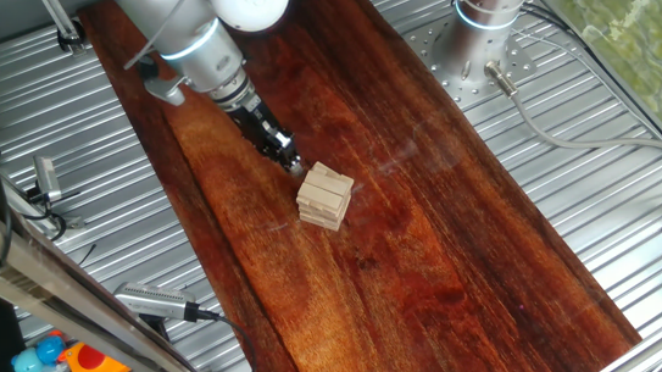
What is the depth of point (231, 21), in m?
0.69
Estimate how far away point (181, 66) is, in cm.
82.1
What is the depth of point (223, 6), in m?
0.68
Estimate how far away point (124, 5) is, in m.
0.75
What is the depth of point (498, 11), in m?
1.04
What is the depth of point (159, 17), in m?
0.76
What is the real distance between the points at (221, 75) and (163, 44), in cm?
9.2
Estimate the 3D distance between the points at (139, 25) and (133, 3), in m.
0.04
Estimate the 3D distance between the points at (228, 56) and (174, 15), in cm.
10.4
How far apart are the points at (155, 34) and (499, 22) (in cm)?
63.0
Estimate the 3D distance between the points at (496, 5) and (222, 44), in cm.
51.0
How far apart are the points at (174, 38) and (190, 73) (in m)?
0.06
